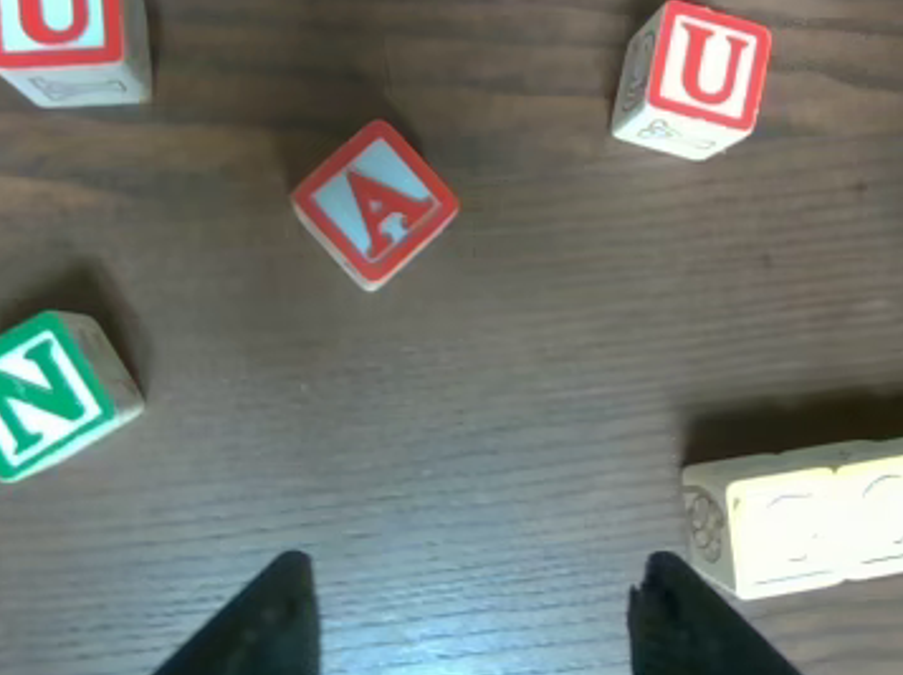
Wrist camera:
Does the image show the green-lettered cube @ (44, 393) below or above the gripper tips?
above
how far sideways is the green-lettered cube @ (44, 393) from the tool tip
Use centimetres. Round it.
left by 9 cm
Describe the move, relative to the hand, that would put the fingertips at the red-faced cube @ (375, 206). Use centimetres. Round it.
left by 2 cm / up by 1 cm / forward by 12 cm
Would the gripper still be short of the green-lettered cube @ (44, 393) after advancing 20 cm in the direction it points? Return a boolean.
false
